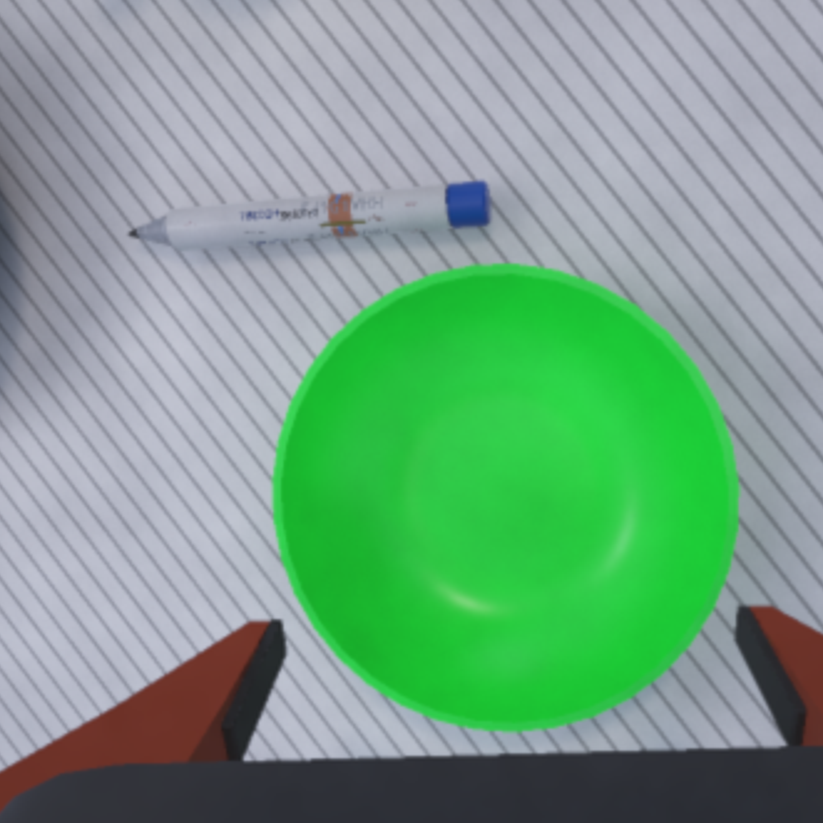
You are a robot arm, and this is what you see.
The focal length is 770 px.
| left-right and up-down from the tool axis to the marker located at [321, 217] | 6.1 cm left, 6.5 cm up |
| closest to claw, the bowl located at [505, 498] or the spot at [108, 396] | the bowl located at [505, 498] |
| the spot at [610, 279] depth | 25.9 cm |
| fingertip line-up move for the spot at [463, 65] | 1.3 cm left, 11.2 cm up |
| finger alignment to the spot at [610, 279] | 3.6 cm right, 4.6 cm up |
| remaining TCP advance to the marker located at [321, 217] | 14.6 cm |
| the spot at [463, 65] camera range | 26.0 cm |
